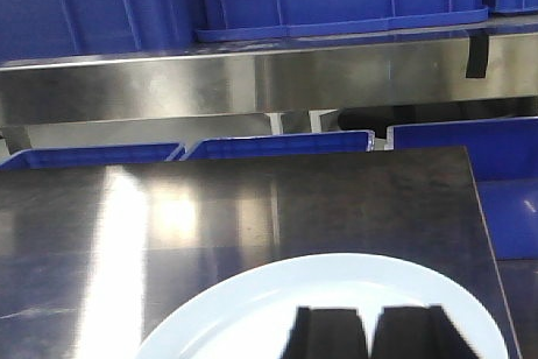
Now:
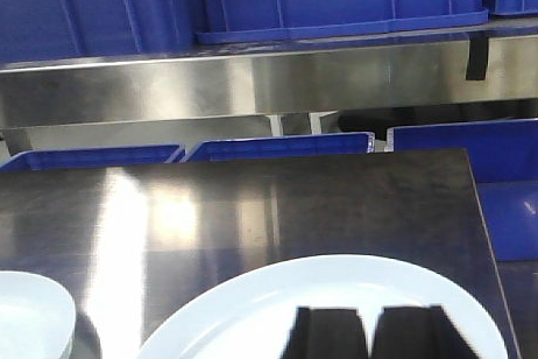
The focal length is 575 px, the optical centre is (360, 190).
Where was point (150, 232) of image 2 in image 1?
[150, 231]
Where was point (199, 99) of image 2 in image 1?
[199, 97]
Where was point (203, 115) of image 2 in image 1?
[202, 114]
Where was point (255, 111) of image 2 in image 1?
[255, 109]
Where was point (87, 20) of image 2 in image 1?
[87, 18]
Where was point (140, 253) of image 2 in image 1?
[140, 252]
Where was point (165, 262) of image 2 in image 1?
[165, 261]
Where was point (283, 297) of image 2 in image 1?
[282, 297]
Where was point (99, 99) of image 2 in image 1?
[98, 97]
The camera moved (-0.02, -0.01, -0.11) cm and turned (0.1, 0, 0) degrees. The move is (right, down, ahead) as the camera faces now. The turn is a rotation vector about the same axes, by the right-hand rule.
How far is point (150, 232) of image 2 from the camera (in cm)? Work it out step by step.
In image 1: (150, 231)
Lens distortion: small
Without the rotation = (150, 231) rotated by (-0.1, 0, 0) degrees = (150, 232)
Shift in x = 150 - 150 = 0 px, too small to triangulate
Depth by eye ≈ 45.6 cm
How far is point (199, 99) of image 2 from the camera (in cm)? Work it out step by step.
In image 1: (199, 97)
Lens distortion: small
Without the rotation = (199, 97) rotated by (-0.1, 0, 0) degrees = (199, 98)
Shift in y = 98 - 99 = -1 px, too small to triangulate
Depth by eye ≈ 56.7 cm
